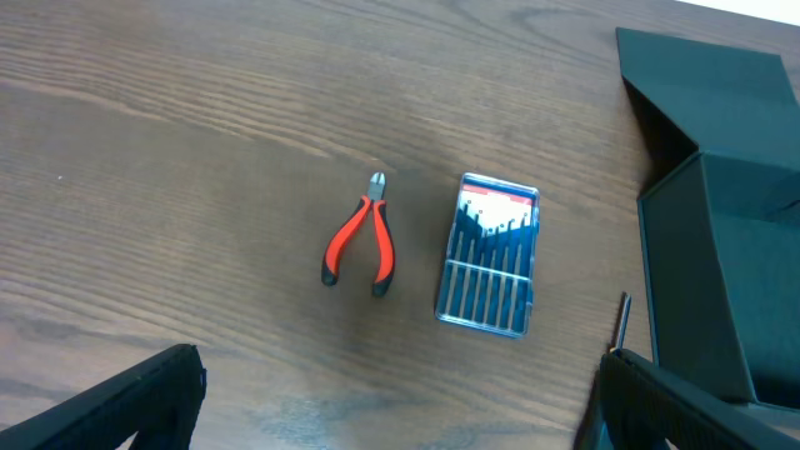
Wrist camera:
what is distance of the pliers at <370, 200> to the camera
Measure in cm. Digits only.
35
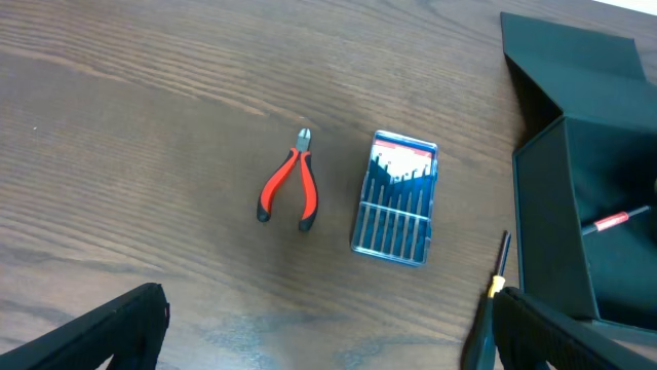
what is distance of the pliers at <298, 152> to the camera
Measure in cm. Digits only.
34
